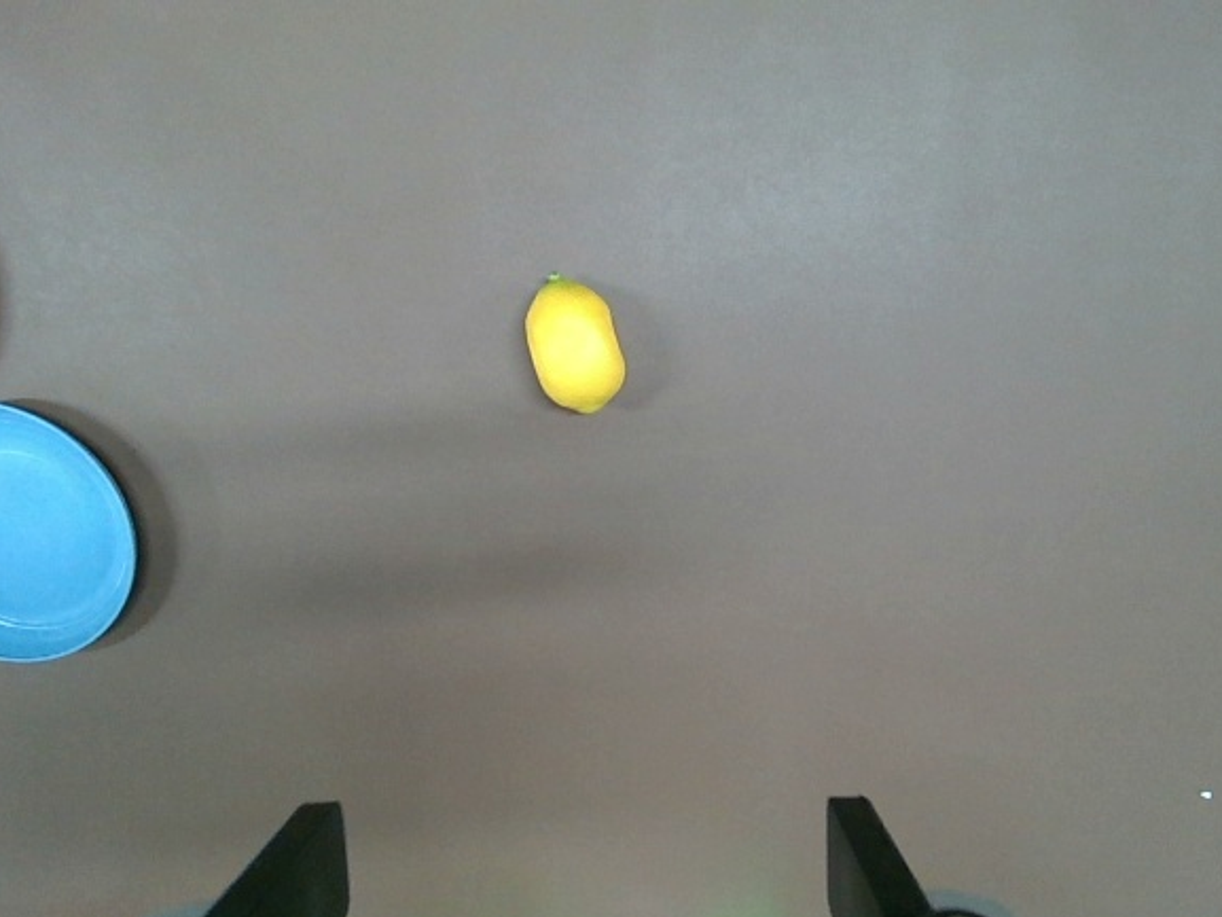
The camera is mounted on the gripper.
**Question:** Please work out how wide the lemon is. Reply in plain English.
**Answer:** The breadth of the lemon is about 56 millimetres.

